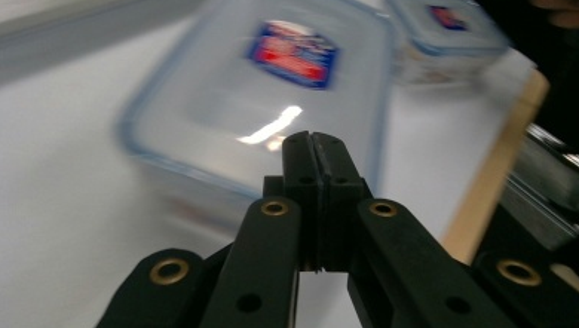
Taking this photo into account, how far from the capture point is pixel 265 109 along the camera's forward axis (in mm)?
161

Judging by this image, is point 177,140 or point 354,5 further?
point 354,5

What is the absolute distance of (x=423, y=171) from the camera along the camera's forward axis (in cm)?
26.8

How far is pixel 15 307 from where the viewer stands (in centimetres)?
14.7

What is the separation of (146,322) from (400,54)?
303 mm

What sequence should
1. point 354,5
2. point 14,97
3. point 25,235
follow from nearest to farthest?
1. point 25,235
2. point 14,97
3. point 354,5

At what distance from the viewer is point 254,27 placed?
191mm

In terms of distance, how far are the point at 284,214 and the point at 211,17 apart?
0.500 feet

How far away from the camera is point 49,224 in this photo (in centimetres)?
17.0

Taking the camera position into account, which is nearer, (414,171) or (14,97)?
(14,97)

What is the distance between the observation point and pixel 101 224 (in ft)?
0.579

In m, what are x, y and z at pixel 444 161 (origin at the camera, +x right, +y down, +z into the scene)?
(0.136, -0.003, 0.283)

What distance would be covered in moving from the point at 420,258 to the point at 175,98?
12.8 centimetres

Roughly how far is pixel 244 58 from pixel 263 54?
0.012 meters

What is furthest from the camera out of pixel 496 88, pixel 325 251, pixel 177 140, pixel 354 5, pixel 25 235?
pixel 496 88

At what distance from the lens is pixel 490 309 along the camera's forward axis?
0.050 metres

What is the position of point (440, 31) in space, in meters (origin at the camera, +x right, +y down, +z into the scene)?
(0.136, -0.119, 0.291)

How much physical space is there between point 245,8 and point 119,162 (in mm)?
123

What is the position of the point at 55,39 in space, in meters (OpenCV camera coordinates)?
(-0.173, -0.092, 0.237)

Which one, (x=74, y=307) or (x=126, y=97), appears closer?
(x=74, y=307)

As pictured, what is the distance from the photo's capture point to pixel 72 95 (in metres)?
0.215

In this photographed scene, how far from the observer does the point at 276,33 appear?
194 mm

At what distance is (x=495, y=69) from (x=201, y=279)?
1.500ft
